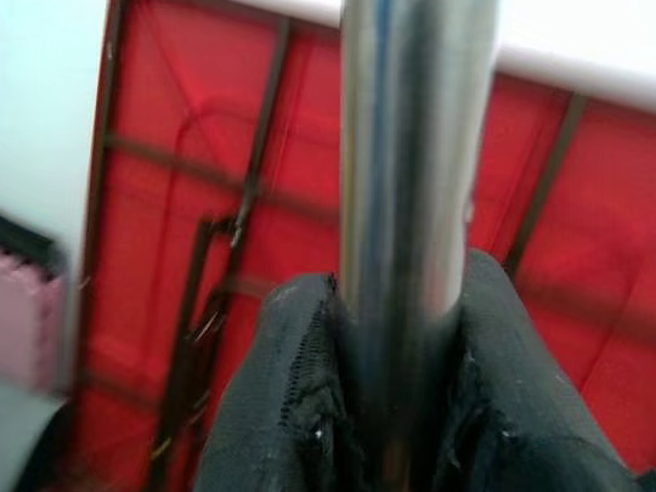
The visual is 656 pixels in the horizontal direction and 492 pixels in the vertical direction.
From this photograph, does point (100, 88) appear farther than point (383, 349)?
Yes

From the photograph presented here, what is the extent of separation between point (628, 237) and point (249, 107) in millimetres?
485

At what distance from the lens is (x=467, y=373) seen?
68 mm

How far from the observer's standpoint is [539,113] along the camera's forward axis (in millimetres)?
553

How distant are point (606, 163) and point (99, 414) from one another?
888mm

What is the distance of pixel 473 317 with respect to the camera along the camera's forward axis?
0.239ft

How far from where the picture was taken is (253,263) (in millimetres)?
711

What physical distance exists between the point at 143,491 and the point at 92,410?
7.33 inches

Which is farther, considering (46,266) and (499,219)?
(46,266)

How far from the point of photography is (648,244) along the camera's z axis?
1.786 feet

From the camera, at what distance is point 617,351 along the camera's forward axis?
57.9 centimetres

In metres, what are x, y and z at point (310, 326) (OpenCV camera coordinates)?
(-0.003, 0.012, 0.074)

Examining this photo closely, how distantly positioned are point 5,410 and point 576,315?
0.885 metres

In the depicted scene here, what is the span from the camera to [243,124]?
2.209 feet

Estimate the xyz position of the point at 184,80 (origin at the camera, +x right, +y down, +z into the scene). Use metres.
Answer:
(-0.201, -0.231, 0.691)

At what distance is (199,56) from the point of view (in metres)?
0.674

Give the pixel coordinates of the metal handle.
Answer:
(418,214)
